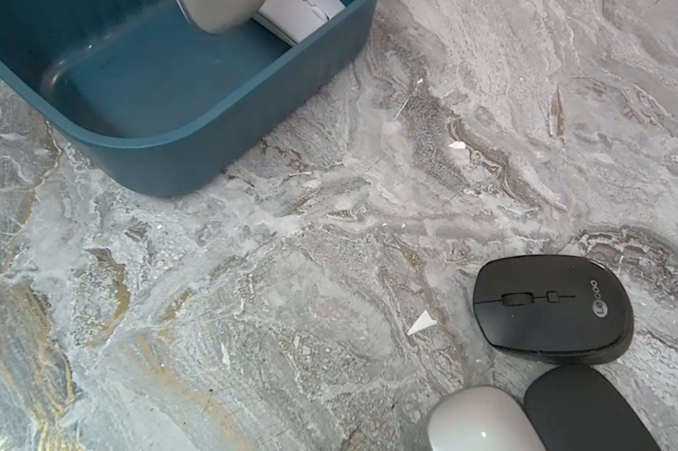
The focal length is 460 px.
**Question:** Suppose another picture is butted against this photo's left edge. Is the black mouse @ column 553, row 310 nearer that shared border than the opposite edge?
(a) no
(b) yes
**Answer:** a

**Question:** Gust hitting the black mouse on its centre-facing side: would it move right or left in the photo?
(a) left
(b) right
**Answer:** b

